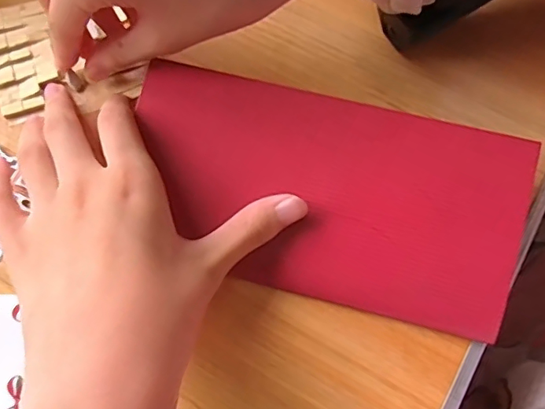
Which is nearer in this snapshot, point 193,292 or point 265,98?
point 193,292

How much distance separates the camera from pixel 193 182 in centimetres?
21.5

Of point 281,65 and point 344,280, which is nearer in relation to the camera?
point 344,280

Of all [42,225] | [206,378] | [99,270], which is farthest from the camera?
[206,378]

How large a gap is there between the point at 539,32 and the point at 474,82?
0.046 m

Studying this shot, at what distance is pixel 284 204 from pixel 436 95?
10.1 cm

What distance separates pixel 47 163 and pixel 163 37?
69mm

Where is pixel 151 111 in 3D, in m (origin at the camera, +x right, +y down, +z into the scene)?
(-0.054, -0.042, 0.225)

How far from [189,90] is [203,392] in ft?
0.421

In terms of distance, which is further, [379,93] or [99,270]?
[379,93]

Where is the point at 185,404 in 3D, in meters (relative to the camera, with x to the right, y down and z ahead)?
(-0.035, 0.080, 0.202)

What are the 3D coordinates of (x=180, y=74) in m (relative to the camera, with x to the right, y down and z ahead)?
(-0.041, -0.059, 0.226)

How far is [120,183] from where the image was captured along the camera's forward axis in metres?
0.182

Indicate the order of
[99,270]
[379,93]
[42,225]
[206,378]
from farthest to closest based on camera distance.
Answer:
[379,93] > [206,378] > [42,225] > [99,270]

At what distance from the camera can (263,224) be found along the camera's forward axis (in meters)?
0.204

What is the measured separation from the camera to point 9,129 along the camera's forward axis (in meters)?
0.240

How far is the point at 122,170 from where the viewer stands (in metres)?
0.185

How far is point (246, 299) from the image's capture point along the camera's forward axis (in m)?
0.216

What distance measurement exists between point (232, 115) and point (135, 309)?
9.9 cm

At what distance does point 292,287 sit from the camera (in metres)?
0.217

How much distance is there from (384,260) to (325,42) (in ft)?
0.383

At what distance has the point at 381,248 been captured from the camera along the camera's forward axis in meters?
0.212

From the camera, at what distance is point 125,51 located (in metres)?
0.217
